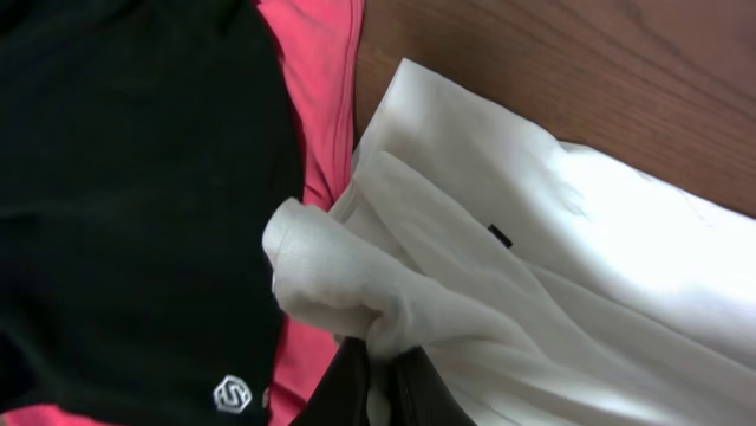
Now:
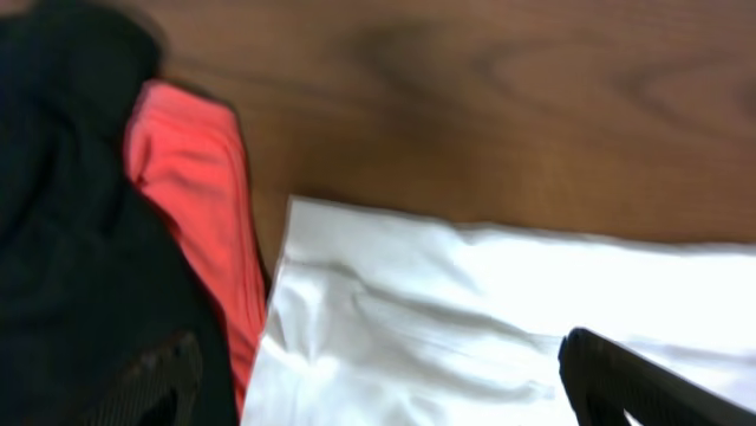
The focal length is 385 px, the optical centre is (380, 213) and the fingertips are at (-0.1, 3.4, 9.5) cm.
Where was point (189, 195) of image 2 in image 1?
[303, 25]
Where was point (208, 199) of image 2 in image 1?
[320, 34]
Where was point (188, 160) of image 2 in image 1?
out of view
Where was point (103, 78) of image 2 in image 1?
out of view
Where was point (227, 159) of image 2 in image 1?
[348, 2]
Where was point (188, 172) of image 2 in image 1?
[306, 4]
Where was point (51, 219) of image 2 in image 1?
[165, 6]
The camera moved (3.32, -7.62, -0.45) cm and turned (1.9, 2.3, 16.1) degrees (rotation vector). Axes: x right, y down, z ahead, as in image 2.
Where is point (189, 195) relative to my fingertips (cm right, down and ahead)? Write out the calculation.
Same point in image 1: (303, 25)
Lens distortion: small
Without the rotation = (303, 25) rotated by (-1.9, -2.3, -16.1) degrees = (241, 69)
Parallax in y = 69 - 195 = -126 px
Pixels from centre = 69 - 213 = -144 px
Depth = (focal length · move down - pixels from centre · move ahead) / parallax = (385 · (-7.62) - (-144) · (-0.45)) / (-126) = (-2933.7 - 64.8) / (-126) = -2998.5 / (-126) = 23.8 cm
Right of the camera = (x - centre x) · depth / focal length = (189 - 380) · 23.8 / 385 = -11.8 cm
Down from the camera = (y - centre y) · depth / focal length = (195 - 213) · 23.8 / 385 = -1.1 cm
From the fingertips = (right, down, depth) - fingertips = (-11.8, -1.1, 23.8) - (-0.1, 3.4, 9.5) = (-11.7, -4.5, 14.3) cm
Is that point where the fingertips would close? no
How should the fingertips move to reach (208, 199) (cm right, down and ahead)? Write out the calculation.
Same point in image 1: (320, 34)
Lens distortion: small
Without the rotation = (320, 34) rotated by (-1.9, -2.3, -16.1) degrees = (260, 73)
Parallax in y = 73 - 199 = -126 px
Pixels from centre = 73 - 213 = -140 px
Depth = (focal length · move down - pixels from centre · move ahead) / parallax = (385 · (-7.62) - (-140) · (-0.45)) / (-126) = (-2933.7 - 63) / (-126) = -2996.7 / (-126) = 23.8 cm
Right of the camera = (x - centre x) · depth / focal length = (208 - 380) · 23.8 / 385 = -10.6 cm
Down from the camera = (y - centre y) · depth / focal length = (199 - 213) · 23.8 / 385 = -0.9 cm
From the fingertips = (right, down, depth) - fingertips = (-10.6, -0.9, 23.8) - (-0.1, 3.4, 9.5) = (-10.5, -4.3, 14.3) cm
Is that point where the fingertips would close? no
